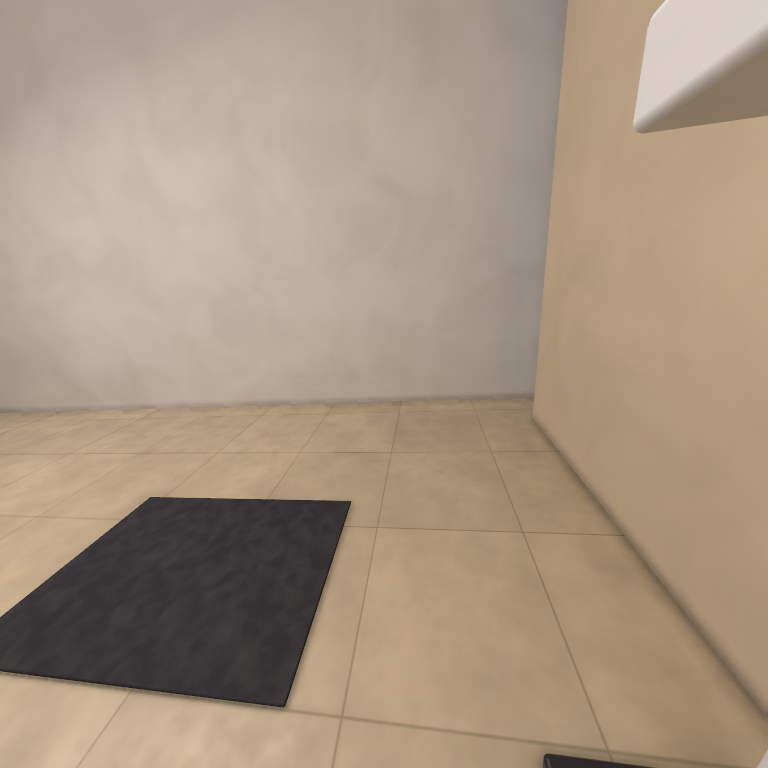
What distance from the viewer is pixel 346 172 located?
1.403 metres

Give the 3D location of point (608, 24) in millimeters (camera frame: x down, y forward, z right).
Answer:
(-915, 759, 571)

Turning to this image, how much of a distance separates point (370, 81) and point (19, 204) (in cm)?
201.8

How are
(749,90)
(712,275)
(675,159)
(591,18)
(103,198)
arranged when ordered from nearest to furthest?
(749,90), (712,275), (675,159), (591,18), (103,198)

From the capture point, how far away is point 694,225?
54.1cm

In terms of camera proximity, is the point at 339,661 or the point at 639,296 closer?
the point at 339,661

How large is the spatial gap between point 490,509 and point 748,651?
49.7 centimetres

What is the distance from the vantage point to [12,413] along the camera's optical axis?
2.152 metres

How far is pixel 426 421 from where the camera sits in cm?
147.9

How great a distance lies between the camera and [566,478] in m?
0.996

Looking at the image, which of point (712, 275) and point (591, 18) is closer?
point (712, 275)

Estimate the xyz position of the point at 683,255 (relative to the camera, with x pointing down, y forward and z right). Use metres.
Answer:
(-0.244, 0.566, 0.569)

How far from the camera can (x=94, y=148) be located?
150.6cm

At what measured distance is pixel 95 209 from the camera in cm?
160.7

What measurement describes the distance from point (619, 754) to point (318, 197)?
1.888 metres

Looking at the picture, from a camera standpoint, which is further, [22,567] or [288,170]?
[288,170]

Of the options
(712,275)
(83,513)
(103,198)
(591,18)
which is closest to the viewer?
(712,275)

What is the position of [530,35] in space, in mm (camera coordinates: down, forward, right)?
(-1369, 1171, 575)

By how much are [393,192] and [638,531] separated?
1544 mm

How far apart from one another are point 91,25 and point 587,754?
2.830 m

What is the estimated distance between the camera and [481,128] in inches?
50.62

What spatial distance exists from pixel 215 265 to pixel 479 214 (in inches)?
54.83

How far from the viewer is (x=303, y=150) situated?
1395 mm
